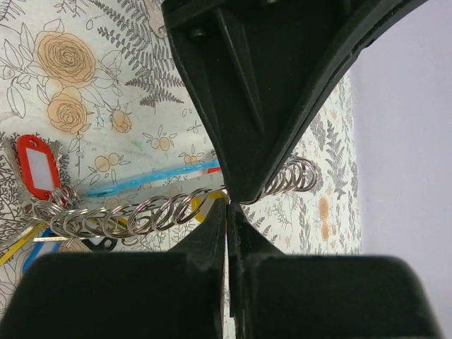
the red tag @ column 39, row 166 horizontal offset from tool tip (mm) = 120 left
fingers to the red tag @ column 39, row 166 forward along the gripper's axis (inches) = 1.3
